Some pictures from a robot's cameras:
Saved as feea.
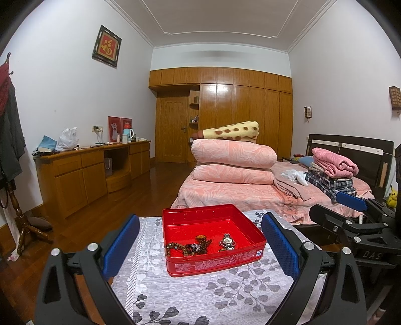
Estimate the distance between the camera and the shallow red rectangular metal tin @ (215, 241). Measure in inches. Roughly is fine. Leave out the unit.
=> 17
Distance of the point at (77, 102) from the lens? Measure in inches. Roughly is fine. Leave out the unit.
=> 55
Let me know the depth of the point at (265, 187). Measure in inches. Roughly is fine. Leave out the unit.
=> 42
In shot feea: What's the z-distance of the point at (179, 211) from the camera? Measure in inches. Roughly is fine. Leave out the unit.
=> 19
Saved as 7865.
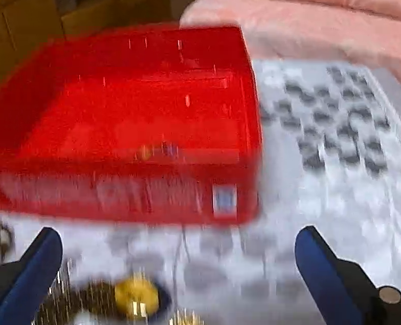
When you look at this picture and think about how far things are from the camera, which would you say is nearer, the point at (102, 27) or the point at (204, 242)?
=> point at (204, 242)
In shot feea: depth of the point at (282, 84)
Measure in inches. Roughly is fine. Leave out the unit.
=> 116
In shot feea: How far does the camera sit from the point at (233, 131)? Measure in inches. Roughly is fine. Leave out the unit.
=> 44
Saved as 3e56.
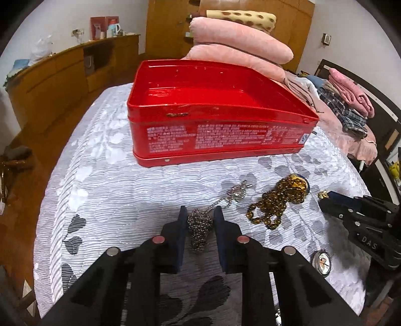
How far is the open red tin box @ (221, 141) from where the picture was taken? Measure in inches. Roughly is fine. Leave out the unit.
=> 6
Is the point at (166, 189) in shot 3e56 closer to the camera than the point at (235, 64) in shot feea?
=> yep
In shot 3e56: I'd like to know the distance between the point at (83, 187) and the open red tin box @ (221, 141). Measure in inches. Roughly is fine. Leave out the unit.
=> 6
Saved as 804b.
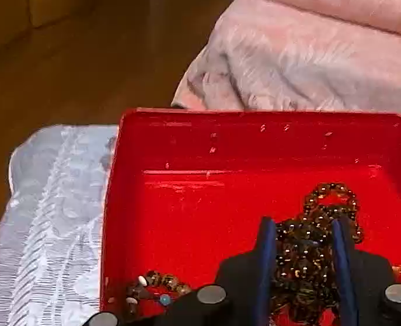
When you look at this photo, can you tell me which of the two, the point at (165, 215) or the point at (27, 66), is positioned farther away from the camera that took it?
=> point at (27, 66)
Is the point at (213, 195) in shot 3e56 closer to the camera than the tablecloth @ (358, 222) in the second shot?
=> yep
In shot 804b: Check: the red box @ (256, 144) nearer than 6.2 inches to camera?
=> nope
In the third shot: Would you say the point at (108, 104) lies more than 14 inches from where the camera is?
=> nope
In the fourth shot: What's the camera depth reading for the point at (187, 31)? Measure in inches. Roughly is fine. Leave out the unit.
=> 67
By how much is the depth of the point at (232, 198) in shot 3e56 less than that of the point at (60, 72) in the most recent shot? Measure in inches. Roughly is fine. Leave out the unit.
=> 48
